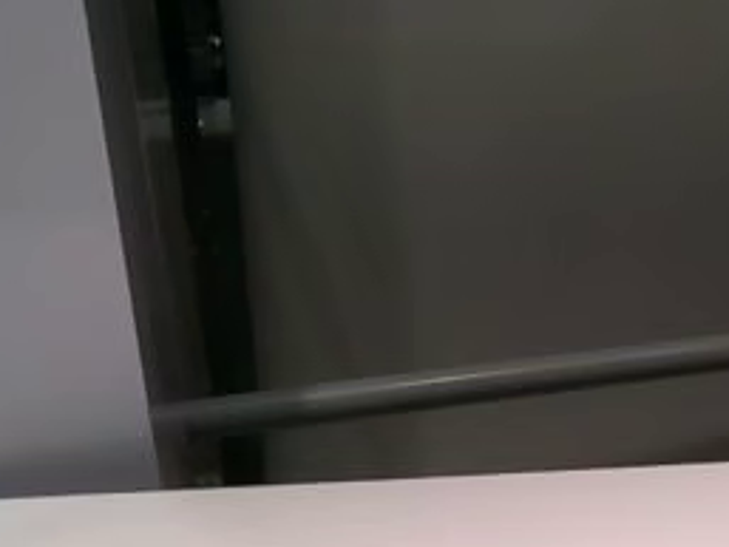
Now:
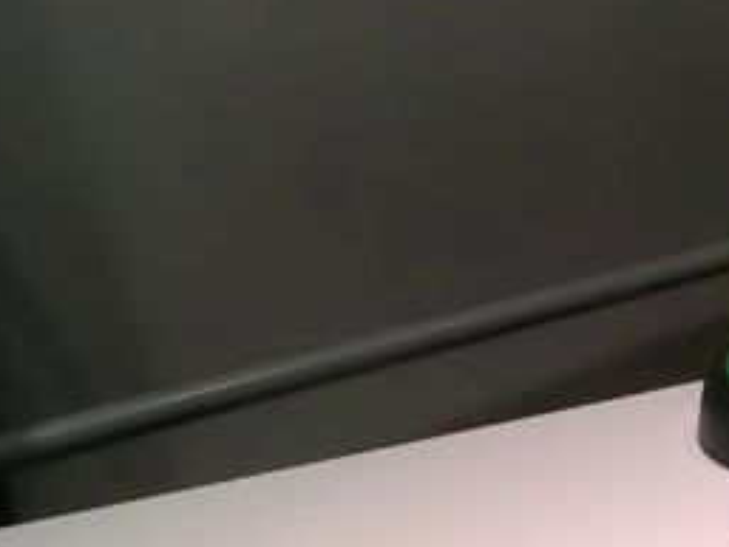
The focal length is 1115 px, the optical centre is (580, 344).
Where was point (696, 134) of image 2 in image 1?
out of view
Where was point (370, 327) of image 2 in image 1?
[626, 336]
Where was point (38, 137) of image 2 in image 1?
[344, 110]
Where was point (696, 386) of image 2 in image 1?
out of view
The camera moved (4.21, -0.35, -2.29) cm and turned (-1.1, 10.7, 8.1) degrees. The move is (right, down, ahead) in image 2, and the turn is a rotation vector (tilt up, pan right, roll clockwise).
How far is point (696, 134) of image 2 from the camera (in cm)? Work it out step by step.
Same point in image 1: out of view, so can't triangulate
Depth ~ 105.6 cm
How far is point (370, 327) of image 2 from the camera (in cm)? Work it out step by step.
Same point in image 1: (626, 336)
Lens distortion: small
With the camera's turn undone = (626, 336) rotated by (1.1, -10.7, -8.1) degrees = (414, 323)
Parallax in x = 414 - 370 = 44 px
Pixels from centre = 414 - 580 = -166 px
Depth = (focal length * move right - pixels from centre * move ahead) / parallax = (1115 * 4.21 - (-166) * (-2.29)) / 44 = (4694.15 - 380.14) / 44 = 4314.01 / 44 = 98.0 cm
